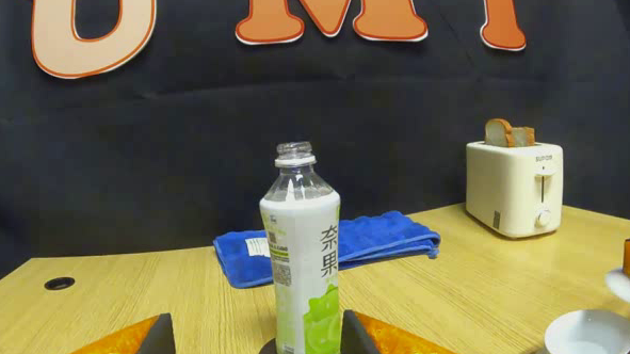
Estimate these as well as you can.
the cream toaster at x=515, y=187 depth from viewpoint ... 49.7 centimeters
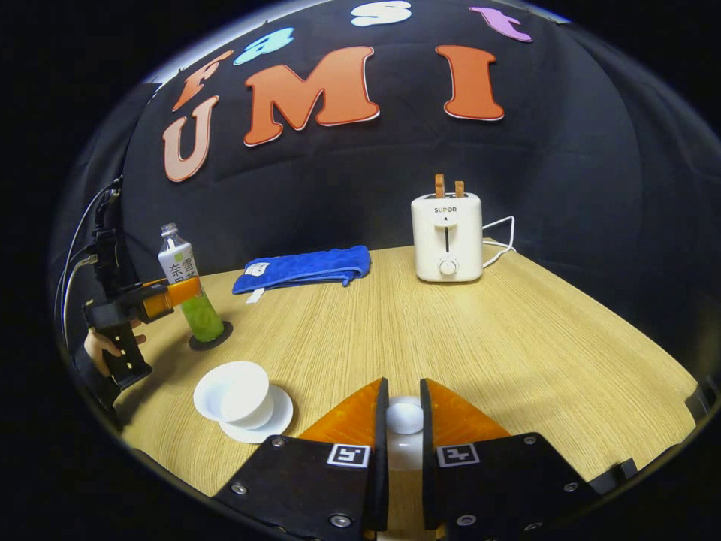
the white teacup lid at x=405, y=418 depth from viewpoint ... 10.2 centimeters
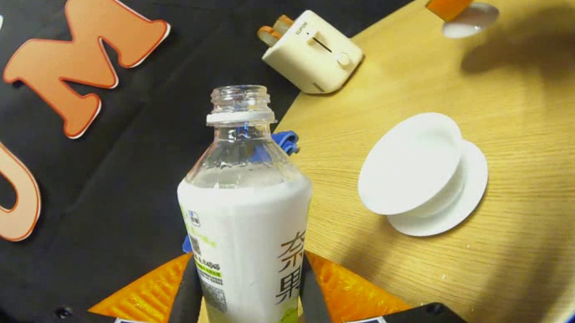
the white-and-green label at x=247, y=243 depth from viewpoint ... 9.4 centimeters
